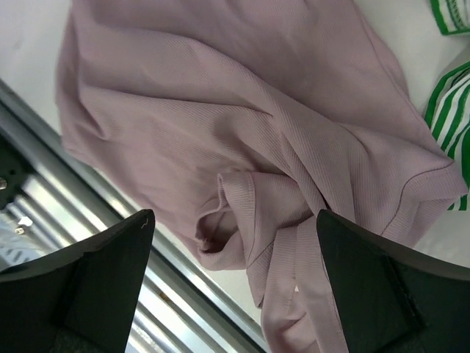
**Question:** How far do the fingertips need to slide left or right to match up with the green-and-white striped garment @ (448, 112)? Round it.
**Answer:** Approximately 6 inches right.

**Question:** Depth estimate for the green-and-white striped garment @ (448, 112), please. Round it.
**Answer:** The camera is 8 inches from the green-and-white striped garment @ (448, 112).

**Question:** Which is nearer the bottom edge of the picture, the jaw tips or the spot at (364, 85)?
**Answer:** The jaw tips are closer to the bottom edge than the spot at (364, 85).

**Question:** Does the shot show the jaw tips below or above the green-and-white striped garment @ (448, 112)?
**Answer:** In the shot, the jaw tips are below the green-and-white striped garment @ (448, 112).

